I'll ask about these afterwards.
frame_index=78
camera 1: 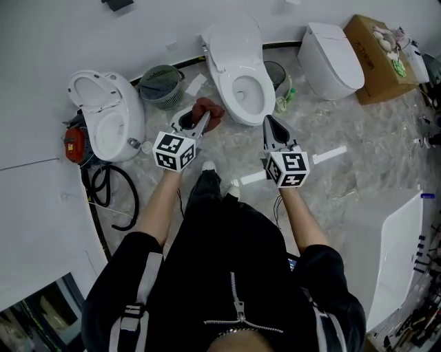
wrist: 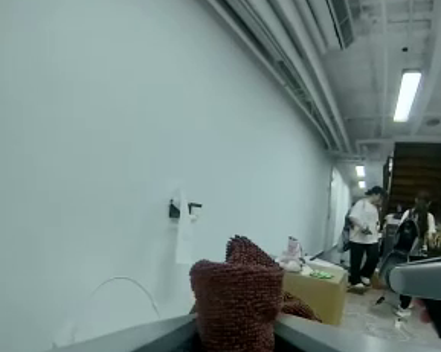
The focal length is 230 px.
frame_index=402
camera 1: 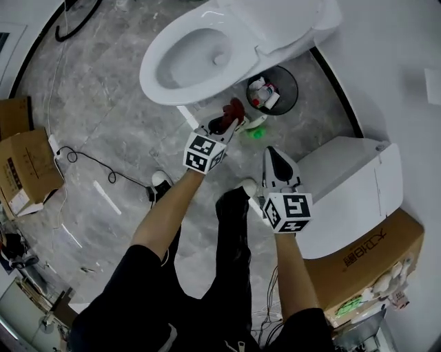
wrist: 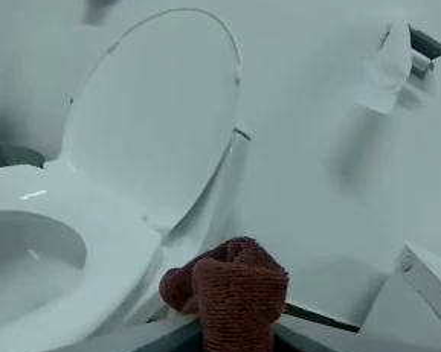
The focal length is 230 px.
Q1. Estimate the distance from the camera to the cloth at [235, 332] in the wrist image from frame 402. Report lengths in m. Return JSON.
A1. {"value_m": 0.07}

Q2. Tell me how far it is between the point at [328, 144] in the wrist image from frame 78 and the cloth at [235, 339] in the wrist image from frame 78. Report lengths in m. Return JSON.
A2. {"value_m": 4.69}

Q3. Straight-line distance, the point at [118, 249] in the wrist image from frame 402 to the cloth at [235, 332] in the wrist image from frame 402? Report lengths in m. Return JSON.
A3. {"value_m": 0.25}

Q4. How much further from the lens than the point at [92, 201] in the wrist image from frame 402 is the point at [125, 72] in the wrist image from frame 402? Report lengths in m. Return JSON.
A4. {"value_m": 0.09}

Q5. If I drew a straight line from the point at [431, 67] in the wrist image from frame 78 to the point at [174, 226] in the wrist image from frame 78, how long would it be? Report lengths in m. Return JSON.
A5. {"value_m": 2.84}

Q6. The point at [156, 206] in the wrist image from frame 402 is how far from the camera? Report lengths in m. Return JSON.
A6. {"value_m": 0.40}

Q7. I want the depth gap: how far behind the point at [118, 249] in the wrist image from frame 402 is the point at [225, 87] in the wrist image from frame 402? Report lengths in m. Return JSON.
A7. {"value_m": 0.14}

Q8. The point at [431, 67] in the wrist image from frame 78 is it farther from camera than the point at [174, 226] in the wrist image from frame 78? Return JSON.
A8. {"value": true}

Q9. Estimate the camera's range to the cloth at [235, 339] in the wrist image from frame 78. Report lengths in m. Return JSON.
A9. {"value_m": 0.06}

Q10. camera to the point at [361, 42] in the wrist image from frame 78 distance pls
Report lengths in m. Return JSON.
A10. {"value_m": 1.99}

